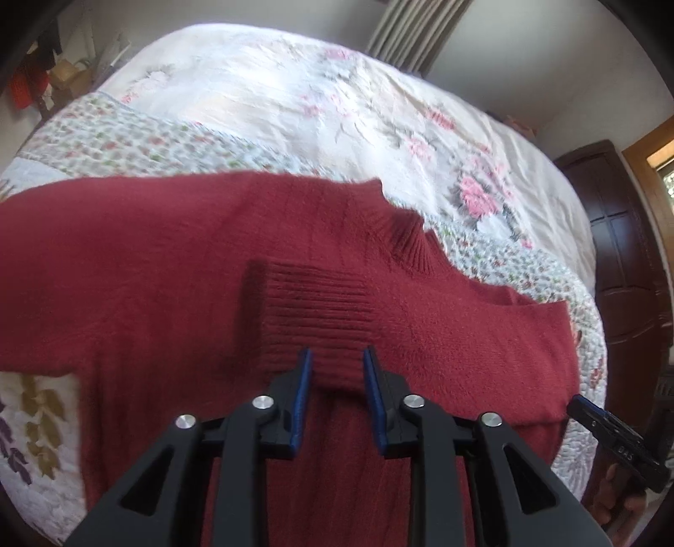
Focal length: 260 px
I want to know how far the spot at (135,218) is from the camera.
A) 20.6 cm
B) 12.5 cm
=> B
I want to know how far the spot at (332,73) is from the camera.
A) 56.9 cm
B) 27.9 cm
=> A
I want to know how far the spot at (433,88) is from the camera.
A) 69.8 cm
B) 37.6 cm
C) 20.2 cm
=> A
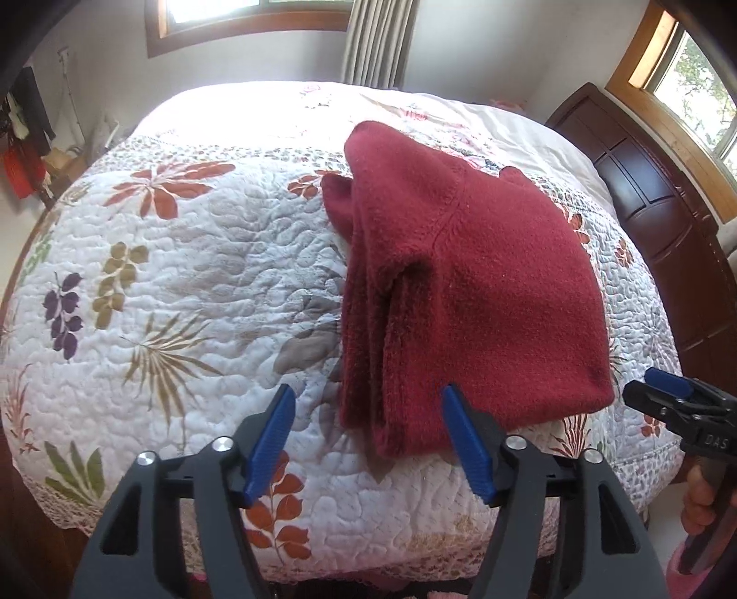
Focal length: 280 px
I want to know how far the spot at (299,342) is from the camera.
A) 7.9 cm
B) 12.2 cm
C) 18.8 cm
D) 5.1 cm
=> C
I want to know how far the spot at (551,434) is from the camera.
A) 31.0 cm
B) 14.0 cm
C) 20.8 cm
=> C
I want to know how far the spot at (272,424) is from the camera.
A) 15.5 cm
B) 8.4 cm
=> B
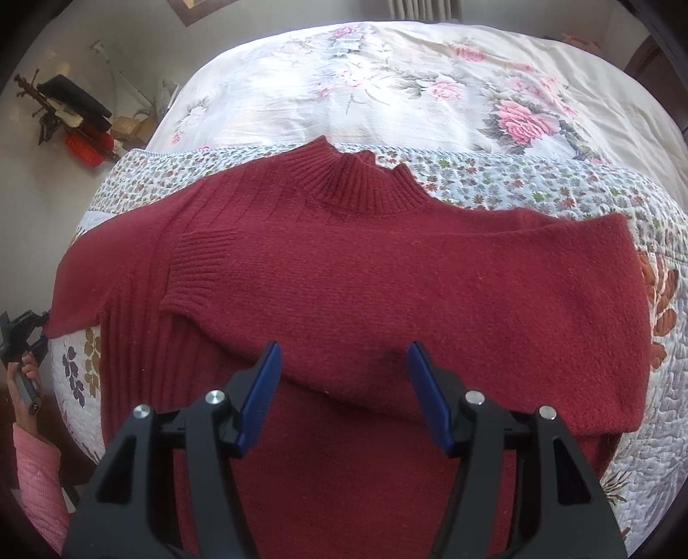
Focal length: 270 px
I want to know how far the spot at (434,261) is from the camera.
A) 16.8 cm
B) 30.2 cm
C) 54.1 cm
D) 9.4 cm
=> A
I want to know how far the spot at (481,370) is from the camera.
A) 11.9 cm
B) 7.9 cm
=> A
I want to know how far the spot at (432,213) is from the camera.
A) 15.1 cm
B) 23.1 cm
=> B
